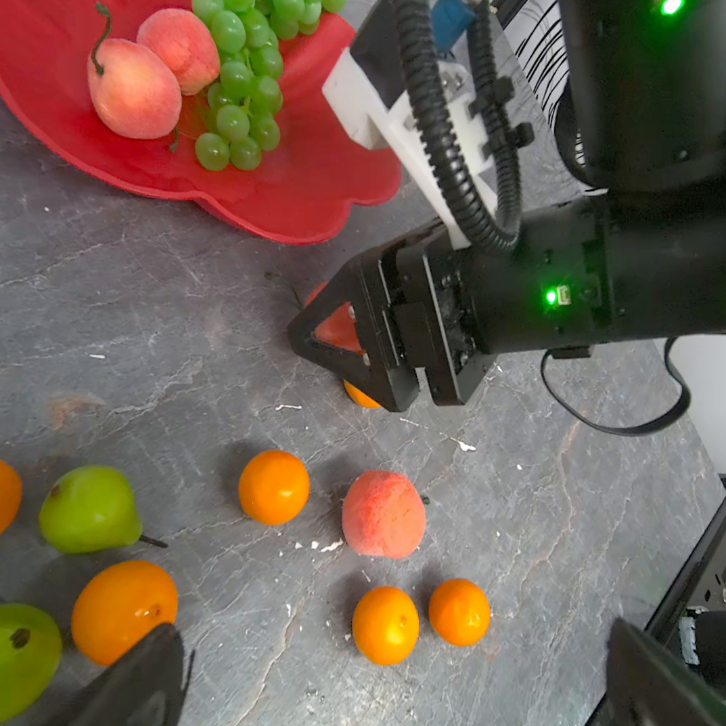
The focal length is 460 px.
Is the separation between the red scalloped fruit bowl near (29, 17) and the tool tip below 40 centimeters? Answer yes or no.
yes
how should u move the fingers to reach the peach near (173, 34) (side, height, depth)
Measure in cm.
Shift 11.9 centimeters to the left, 13.3 centimeters up and 23.4 centimeters forward.
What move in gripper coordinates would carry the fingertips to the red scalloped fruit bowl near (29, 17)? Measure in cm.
In gripper coordinates, the offset from the fingertips to the red scalloped fruit bowl near (29, 17) is 18.4 centimeters to the left, 13.8 centimeters up and 22.0 centimeters forward.
